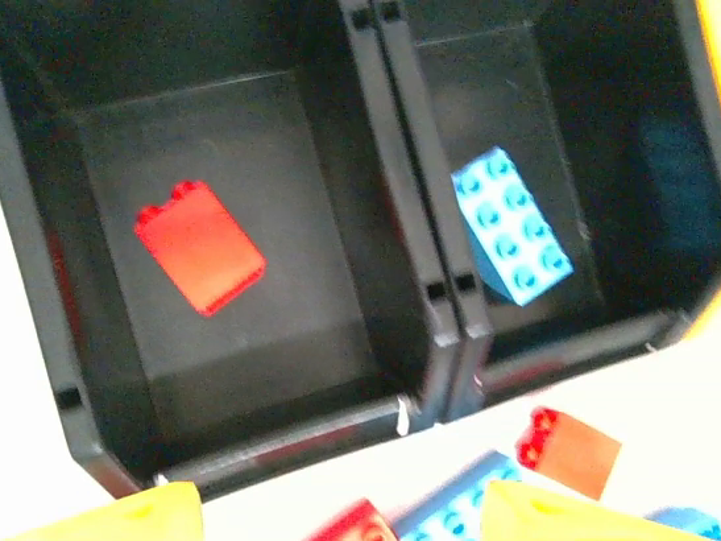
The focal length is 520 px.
If the picture were rotated 270 degrees clockwise, would the broad blue brick at [521, 257] appear above or below the red lego at [190, 234]? Format: JSON -> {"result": "above"}
If you covered the left half of this photo with your hand, would most of the red lego at [190, 234] still be visible? Format: JSON -> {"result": "no"}
Would a sideways shift to the camera's right take the gripper toward or away from the broad blue brick at [521, 257]? Format: JSON -> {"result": "toward"}
